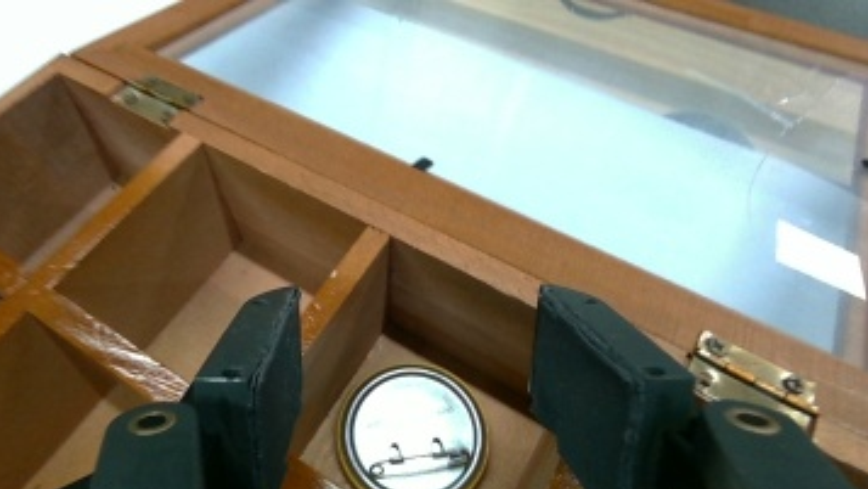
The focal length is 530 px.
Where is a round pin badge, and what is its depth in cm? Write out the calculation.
Pixel: (412, 439)
Opposite edges: (339, 440), (485, 440)
Apparent span = 485 - 339 = 146 px
Physical span ≈ 4.1 cm
Depth = focal length × physical span / apparent span = 530 × 4.1 / 146 = 14.9 cm
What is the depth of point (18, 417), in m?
0.138
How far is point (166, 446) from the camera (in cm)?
6.1
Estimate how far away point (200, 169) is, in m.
0.154
